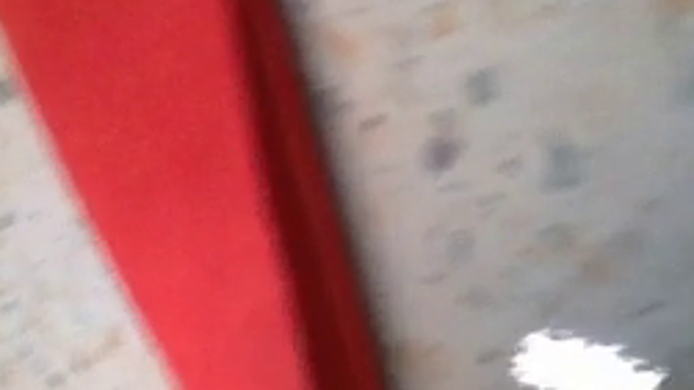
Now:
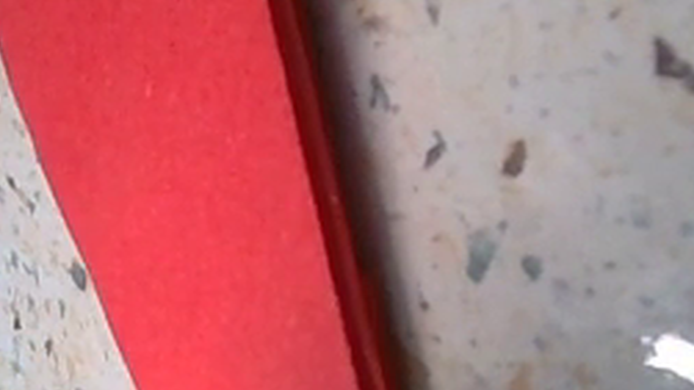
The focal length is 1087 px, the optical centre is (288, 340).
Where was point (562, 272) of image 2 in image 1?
out of view
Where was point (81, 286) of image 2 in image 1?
[5, 98]
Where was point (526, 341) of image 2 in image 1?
out of view
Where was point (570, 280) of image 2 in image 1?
out of view
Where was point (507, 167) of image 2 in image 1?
out of view
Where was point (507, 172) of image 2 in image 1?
out of view
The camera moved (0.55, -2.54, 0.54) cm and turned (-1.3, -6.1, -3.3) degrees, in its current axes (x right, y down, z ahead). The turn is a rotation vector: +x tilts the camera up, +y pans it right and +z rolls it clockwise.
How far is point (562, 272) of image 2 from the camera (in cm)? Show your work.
Match in image 1: out of view, so can't triangulate
Depth by eye ≈ 6.2 cm
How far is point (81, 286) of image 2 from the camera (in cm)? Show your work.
Match in image 1: (5, 98)
Lens distortion: small
Corrected for the turn = (5, 98) rotated by (1.3, 6.1, 3.3) degrees = (139, 65)
Shift in y = 65 - 286 = -221 px
Pixels from centre = 65 - 340 = -275 px
Depth = (focal length · move down - pixels from centre · move ahead) / shift = (1087 · (-2.54) - (-275) · 0.54) / (-221) = (-2760.98 - (-148.5)) / (-221) = -2612.48 / (-221) = 11.8 cm
